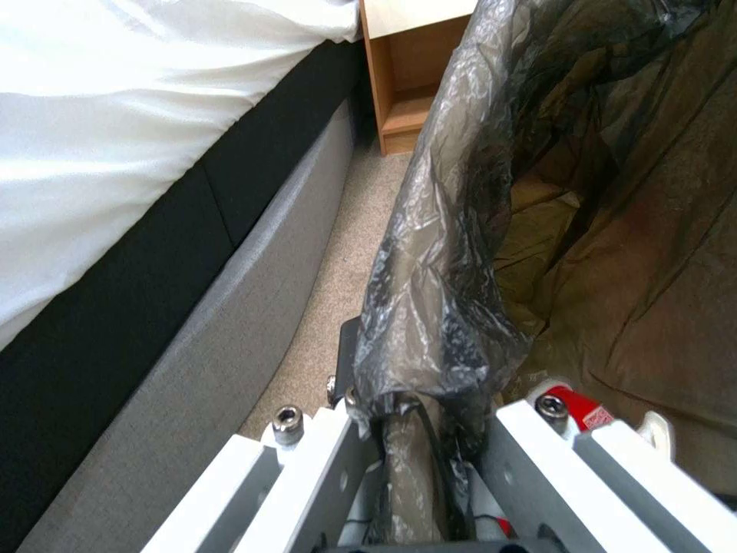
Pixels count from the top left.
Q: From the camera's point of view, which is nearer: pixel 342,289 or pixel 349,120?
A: Pixel 342,289
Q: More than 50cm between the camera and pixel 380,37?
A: Yes
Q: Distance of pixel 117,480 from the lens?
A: 38.7cm
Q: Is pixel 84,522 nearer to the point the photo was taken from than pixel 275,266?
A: Yes
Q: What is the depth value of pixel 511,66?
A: 12.3cm
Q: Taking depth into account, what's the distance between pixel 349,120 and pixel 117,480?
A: 82.2cm
